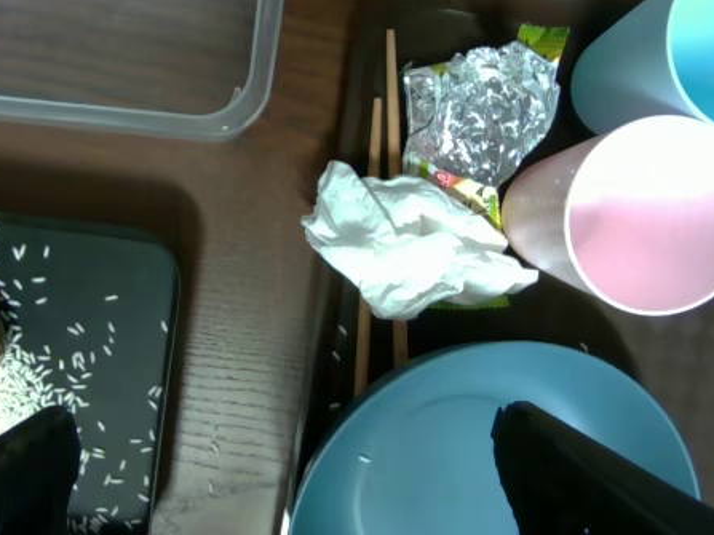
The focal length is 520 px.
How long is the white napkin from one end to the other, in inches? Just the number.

3.8

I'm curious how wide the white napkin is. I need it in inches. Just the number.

2.4

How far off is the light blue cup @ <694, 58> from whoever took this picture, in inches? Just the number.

9.9

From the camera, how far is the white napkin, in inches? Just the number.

9.6

